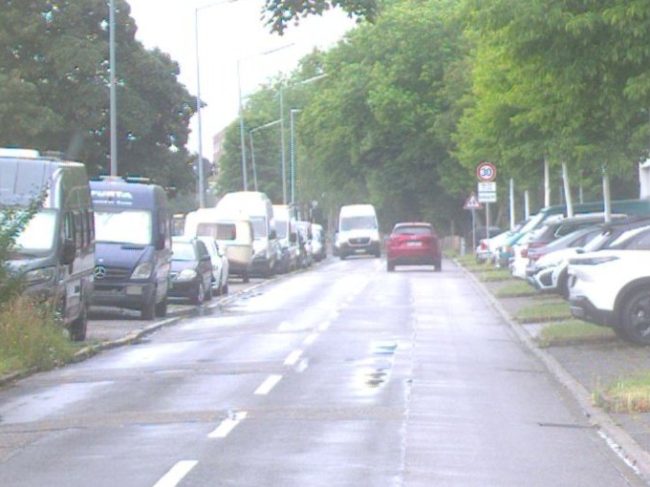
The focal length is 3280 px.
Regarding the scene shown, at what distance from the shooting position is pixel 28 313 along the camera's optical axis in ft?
128

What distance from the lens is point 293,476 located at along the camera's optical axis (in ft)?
67.5

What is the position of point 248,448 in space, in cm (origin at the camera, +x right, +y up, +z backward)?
(-55, -147, -2373)

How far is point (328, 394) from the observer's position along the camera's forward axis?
3119cm

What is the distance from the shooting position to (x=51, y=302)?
39.8 meters

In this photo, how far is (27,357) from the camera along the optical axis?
3787cm

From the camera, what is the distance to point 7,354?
123ft

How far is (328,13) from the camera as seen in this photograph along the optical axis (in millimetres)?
41462

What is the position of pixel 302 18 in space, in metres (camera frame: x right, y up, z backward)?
(-0.29, 2.82, -41.43)

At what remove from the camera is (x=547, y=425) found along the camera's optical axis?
2718 centimetres

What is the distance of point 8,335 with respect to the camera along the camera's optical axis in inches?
1505
